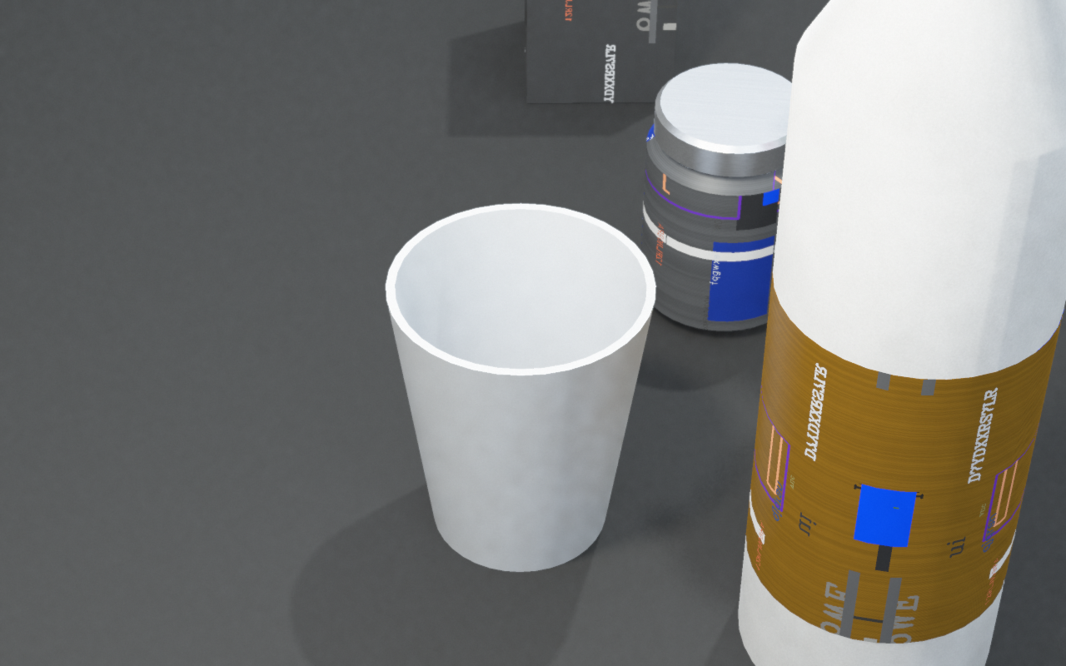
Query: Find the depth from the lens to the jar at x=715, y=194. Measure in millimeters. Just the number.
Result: 828
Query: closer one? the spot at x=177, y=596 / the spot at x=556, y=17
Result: spot at x=177, y=596
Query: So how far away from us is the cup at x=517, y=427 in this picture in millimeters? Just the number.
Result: 719
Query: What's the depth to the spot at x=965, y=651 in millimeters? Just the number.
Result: 719
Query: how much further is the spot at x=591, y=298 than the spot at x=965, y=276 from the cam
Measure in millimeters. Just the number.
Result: 173
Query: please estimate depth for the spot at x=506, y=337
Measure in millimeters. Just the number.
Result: 795
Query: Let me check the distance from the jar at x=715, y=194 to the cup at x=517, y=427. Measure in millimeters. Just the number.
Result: 157
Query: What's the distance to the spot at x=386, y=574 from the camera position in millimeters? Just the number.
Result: 778
